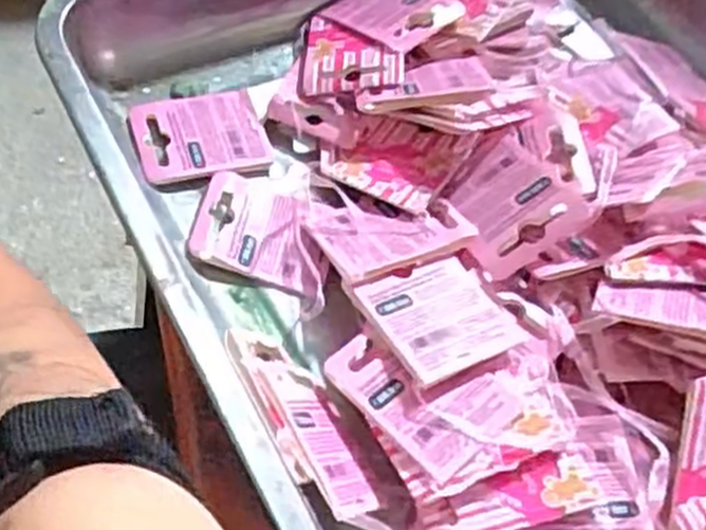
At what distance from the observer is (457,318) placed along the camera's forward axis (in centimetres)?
32.3

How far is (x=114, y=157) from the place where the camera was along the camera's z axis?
0.299 metres

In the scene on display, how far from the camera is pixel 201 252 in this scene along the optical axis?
1.103 ft

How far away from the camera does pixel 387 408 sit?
0.306 metres

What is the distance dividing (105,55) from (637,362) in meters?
0.249

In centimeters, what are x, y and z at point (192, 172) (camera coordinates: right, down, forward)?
(-7.1, -4.1, 35.6)

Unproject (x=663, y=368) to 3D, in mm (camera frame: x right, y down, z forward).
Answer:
(108, 37, 329)

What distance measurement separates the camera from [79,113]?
30.7cm

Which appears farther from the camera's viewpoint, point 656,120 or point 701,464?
point 656,120

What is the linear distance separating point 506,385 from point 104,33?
22.4 centimetres

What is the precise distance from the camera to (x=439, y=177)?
0.369 meters

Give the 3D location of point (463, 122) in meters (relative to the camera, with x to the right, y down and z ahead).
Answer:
(0.045, -0.062, 0.370)

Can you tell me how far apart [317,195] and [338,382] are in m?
0.093

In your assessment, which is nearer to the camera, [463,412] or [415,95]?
[463,412]

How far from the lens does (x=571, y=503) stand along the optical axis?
301 mm

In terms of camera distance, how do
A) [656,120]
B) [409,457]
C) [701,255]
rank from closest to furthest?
1. [409,457]
2. [701,255]
3. [656,120]

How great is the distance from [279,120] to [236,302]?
9.6 centimetres

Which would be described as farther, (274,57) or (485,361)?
(274,57)

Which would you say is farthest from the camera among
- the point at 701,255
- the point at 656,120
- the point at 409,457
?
the point at 656,120

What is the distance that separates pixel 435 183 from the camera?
369 millimetres

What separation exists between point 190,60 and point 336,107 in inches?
2.89

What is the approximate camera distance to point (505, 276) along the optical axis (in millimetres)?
344

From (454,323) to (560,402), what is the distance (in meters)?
0.046
